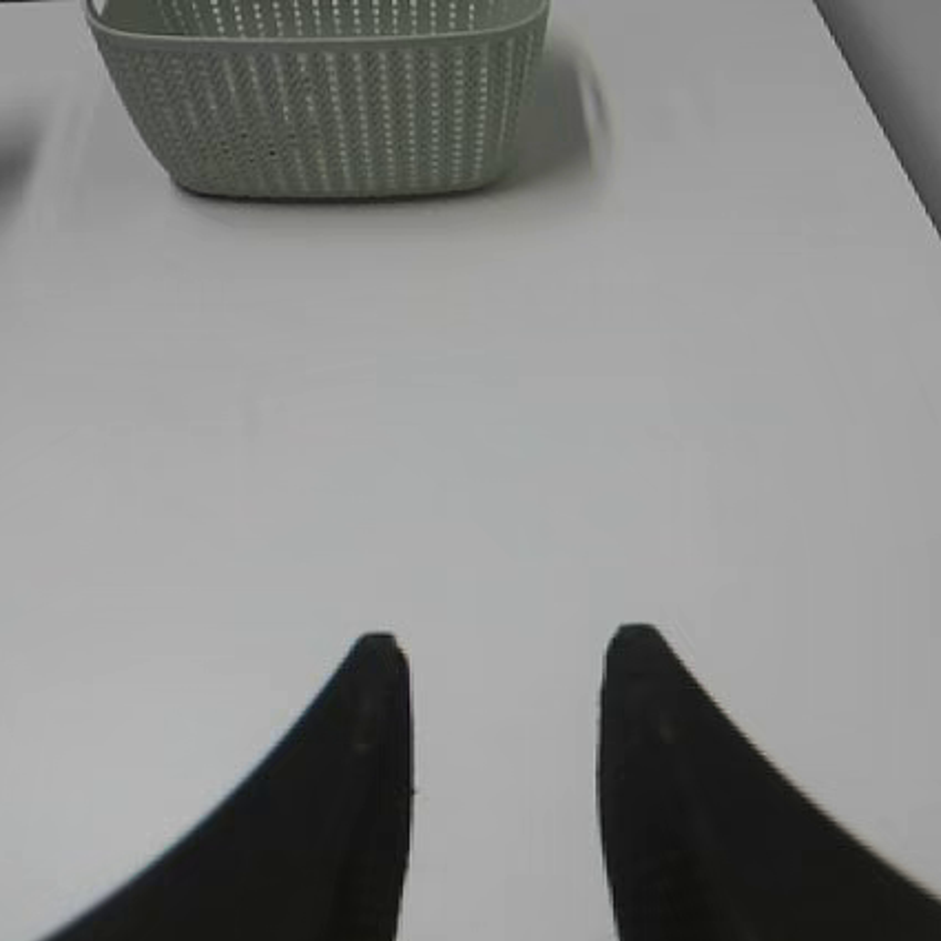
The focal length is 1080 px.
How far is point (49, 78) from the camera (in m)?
0.577
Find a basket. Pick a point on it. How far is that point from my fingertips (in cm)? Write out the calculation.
Where the fingertips would meet: pixel (511, 719), depth ≈ 12.1 cm
Basket: pixel (255, 98), depth ≈ 46.7 cm
Forward = object depth - fingertip depth = 46.7 - 12.1 = 34.6 cm
Right of the fingertips ≈ -11.3 cm
Down from the fingertips ≈ -19.3 cm
Total distance = sqrt(forward^2 + right^2 + down^2) = sqrt(34.6^2 + (-11.3)^2 + (-19.3)^2) = 41.2 cm
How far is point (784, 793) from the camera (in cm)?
8.6
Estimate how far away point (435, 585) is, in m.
0.389
